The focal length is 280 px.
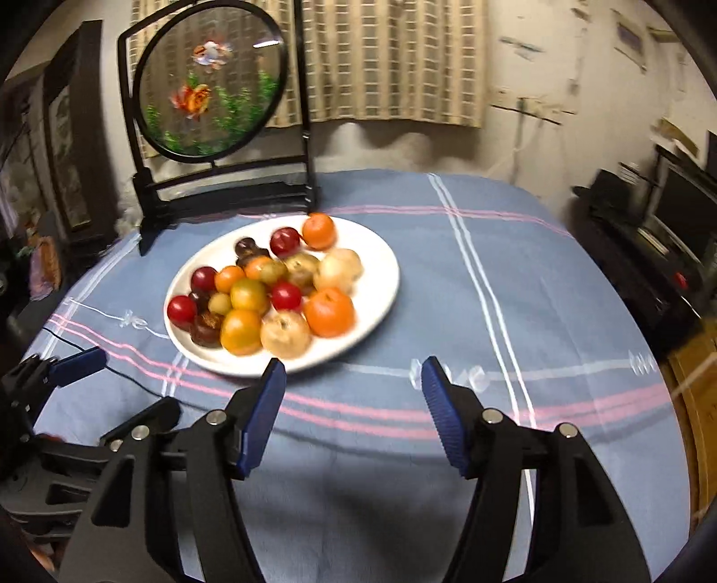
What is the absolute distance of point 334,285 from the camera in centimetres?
25.1

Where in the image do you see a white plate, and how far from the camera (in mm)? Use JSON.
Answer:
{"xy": [379, 269], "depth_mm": 292}

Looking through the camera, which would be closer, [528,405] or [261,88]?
[528,405]

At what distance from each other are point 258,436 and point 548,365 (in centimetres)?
23.7

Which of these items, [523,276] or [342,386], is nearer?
[342,386]

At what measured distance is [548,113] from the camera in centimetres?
71.0

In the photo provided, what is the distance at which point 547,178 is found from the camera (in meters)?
0.88

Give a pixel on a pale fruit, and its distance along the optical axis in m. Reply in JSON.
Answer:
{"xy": [286, 334], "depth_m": 0.209}

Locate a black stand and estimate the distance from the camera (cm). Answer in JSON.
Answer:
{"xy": [211, 85], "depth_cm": 29.5}

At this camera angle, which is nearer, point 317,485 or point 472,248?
point 317,485

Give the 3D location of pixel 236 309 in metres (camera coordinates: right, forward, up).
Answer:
(-0.100, 0.219, -0.014)

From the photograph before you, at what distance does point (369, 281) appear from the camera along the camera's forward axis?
0.29 meters

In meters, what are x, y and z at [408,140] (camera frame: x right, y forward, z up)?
(0.200, 0.903, 0.570)

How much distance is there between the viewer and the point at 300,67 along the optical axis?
29.3 centimetres

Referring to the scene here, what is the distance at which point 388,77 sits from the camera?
27.33 inches

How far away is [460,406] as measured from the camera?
0.08m

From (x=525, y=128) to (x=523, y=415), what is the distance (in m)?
1.09

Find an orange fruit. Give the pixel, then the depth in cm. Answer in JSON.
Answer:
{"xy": [330, 312], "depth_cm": 22.4}

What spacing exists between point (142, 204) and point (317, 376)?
1.569ft

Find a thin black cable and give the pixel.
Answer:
(132, 380)

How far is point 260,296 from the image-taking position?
0.813 feet

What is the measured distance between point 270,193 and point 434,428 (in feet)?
1.36
